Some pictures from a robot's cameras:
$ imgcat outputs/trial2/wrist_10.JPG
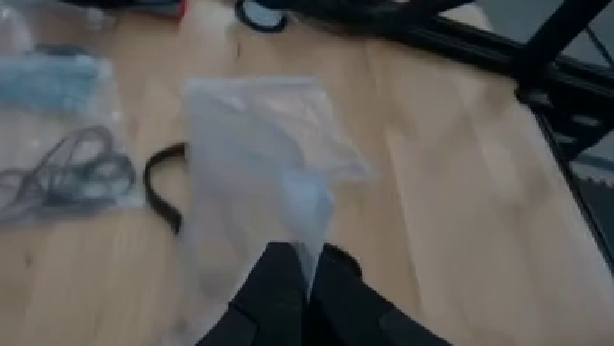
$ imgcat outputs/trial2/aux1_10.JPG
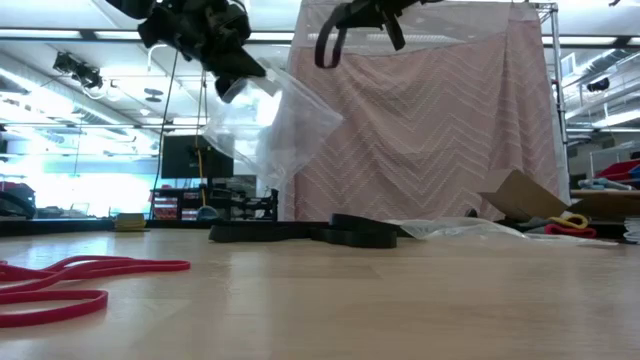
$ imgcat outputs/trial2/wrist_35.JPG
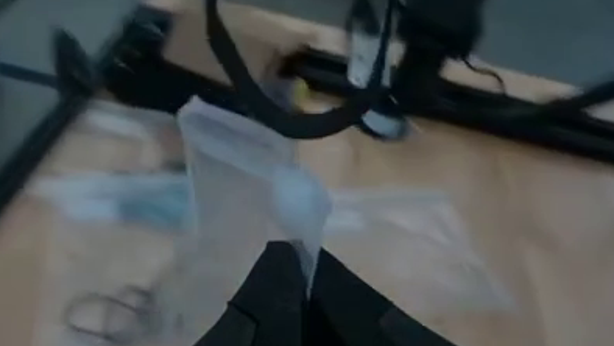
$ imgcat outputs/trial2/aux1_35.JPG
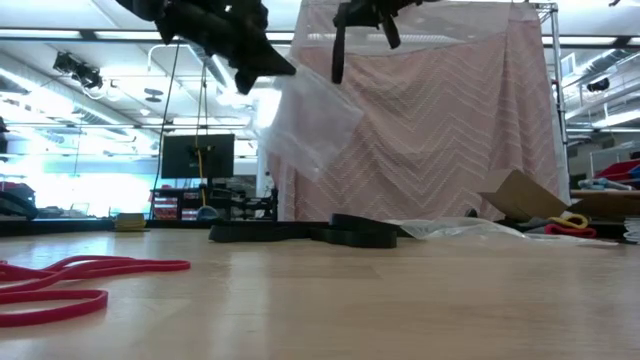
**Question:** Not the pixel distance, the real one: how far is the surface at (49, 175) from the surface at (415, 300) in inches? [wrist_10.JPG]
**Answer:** 12.3

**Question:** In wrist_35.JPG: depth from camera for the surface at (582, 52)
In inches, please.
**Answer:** 109.2

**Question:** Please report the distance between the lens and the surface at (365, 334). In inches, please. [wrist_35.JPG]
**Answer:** 2.7

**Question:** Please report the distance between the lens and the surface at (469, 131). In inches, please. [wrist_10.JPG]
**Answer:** 24.9

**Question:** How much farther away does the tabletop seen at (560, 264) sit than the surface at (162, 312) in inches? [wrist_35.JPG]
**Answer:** 5.7

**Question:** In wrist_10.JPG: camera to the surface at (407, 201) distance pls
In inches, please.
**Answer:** 20.0

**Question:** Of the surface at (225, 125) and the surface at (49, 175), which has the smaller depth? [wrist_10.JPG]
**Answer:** surface at (49, 175)

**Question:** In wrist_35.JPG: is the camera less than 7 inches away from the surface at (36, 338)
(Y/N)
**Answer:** N

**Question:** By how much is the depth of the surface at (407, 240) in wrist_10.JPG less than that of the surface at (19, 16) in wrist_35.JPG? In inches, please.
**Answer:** 56.4

